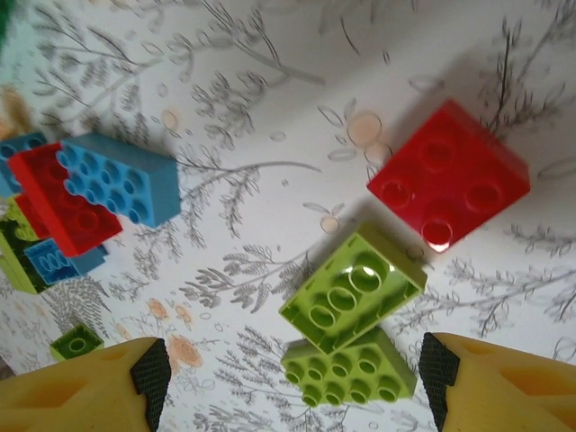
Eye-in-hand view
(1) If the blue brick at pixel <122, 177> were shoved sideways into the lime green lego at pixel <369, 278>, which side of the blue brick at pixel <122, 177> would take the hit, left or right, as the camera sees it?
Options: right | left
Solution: right
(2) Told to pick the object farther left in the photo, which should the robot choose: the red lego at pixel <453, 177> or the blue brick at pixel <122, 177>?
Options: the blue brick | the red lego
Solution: the blue brick
